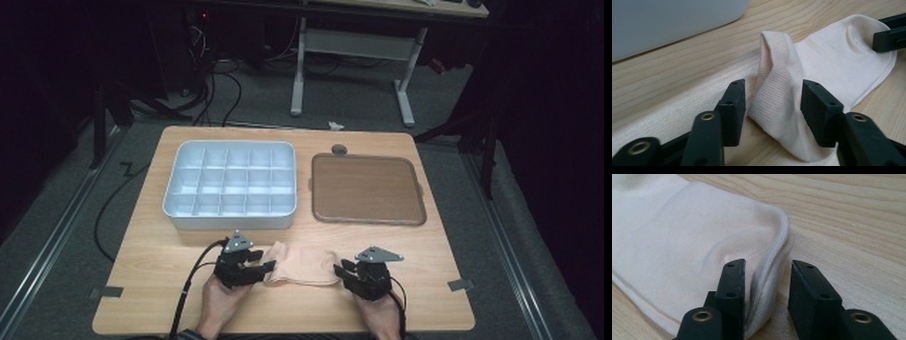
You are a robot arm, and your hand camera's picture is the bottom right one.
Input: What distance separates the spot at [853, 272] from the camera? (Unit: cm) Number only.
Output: 11.9
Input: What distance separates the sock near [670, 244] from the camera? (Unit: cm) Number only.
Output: 12.8
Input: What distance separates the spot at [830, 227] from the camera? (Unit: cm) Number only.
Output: 13.6
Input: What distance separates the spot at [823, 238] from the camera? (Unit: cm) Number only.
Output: 13.3
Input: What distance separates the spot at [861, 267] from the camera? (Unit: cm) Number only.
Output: 12.0
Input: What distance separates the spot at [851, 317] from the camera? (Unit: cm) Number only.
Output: 6.5
